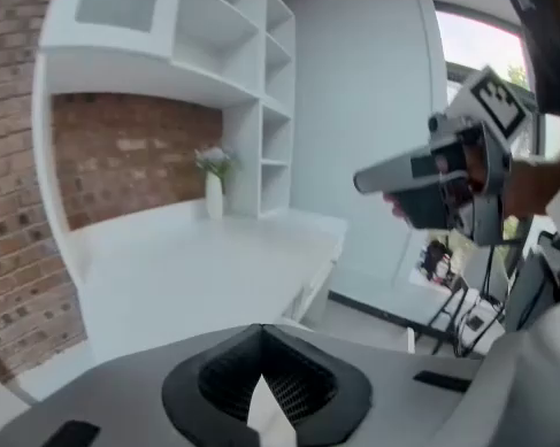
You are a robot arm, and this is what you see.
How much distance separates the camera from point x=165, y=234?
Approximately 53.2 cm
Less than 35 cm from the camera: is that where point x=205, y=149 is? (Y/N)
N
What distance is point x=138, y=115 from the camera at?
Approximately 47.3 cm
